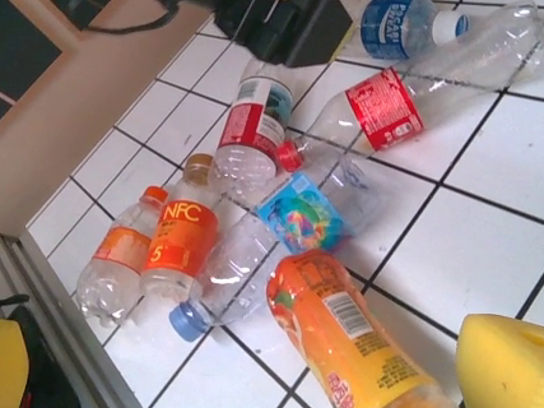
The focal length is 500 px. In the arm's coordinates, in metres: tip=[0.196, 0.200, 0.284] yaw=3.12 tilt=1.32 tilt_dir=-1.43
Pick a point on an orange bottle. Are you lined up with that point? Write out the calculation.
Orange bottle: at (357, 344)
Going straight down, the gripper lands: below the picture
Gap right in the picture ≈ -0.044 m
Gap up in the picture ≈ 0.098 m
Picture right, in the arm's axes = (cos(yaw), sin(yaw)) = (cos(3.12), sin(3.12)) = (-1.000, 0.022)
Picture up, in the arm's axes = (-sin(yaw), cos(yaw)) = (-0.022, -1.000)
Move = gap right × picture right + gap up × picture up = -0.044 × (-1.000, 0.022) + 0.098 × (-0.022, -1.000) = (0.042, -0.099) m
Target = tip + move = (0.196, 0.200) + (0.042, -0.099) = (0.238, 0.101) m
Length of the move = √(0.042² + (-0.099)²) = 0.108 m
Lined up (within 0.02 m)? 0.108 ≥ 0.02, so no
